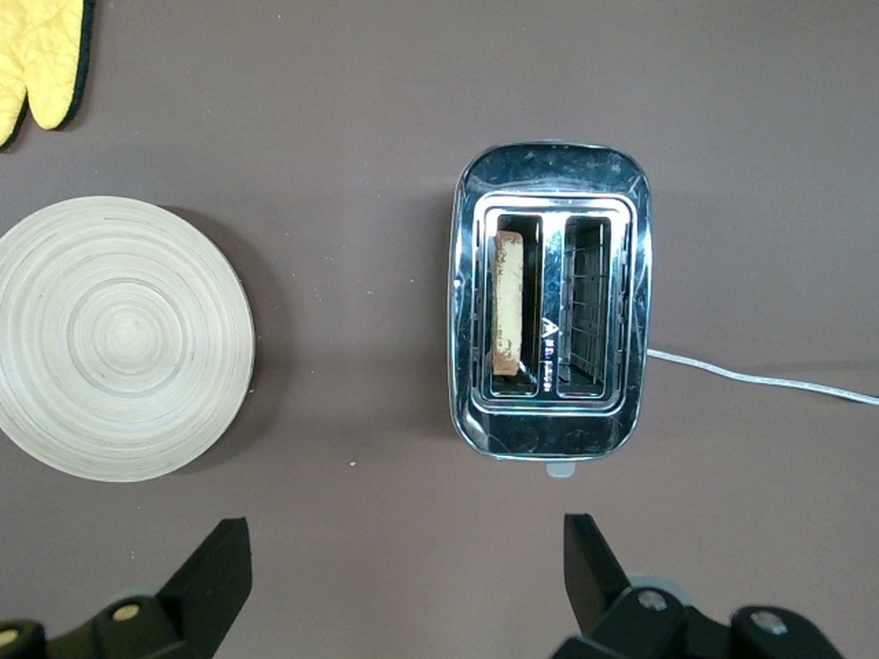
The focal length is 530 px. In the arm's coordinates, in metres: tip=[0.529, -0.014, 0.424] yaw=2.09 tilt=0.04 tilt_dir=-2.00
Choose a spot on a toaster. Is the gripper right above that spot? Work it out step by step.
Toaster: at (554, 317)
Spot straight below the gripper: (438, 352)
Offset right in the picture: about 0.094 m
Offset up in the picture: about 0.049 m
Picture right, in the arm's axes = (cos(yaw), sin(yaw)) = (cos(2.09), sin(2.09)) = (-0.496, 0.868)
Picture up, in the arm's axes = (-sin(yaw), cos(yaw)) = (-0.868, -0.496)
Move = offset right * picture right + offset up * picture up = 0.094 * (-0.496, 0.868) + 0.049 * (-0.868, -0.496) = (-0.089, 0.057) m
Goal = tip + move = (0.529, -0.014) + (-0.089, 0.057) = (0.440, 0.043) m
Length of the move = sqrt((-0.089)^2 + 0.057^2) = 0.106 m
Lined up (within 0.02 m)? 0.106 >= 0.02, so no
